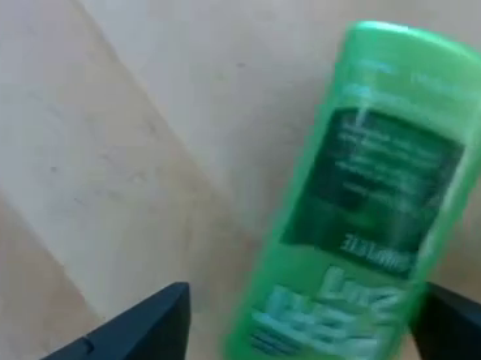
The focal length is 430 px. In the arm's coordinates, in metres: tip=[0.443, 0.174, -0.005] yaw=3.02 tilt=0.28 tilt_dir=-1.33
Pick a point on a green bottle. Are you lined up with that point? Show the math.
Green bottle: at (370, 222)
Where the gripper would land: (313, 307)
Error right in the image ≈ 0.010 m
Error up in the image ≈ 0.023 m
Image right, in the arm's axes = (cos(yaw), sin(yaw)) = (cos(3.02), sin(3.02)) = (-0.993, 0.121)
Image up, in the arm's axes = (-sin(yaw), cos(yaw)) = (-0.121, -0.993)
Move = error right × image right + error up × image up = 0.010 × (-0.993, 0.121) + 0.023 × (-0.121, -0.993) = (-0.013, -0.022) m
Goal = tip + move = (0.443, 0.174) + (-0.013, -0.022) = (0.430, 0.152) m
Length of the move = √((-0.013)² + (-0.022)²) = 0.026 m
Lined up (within 0.02 m)? 0.026 ≥ 0.02, so no
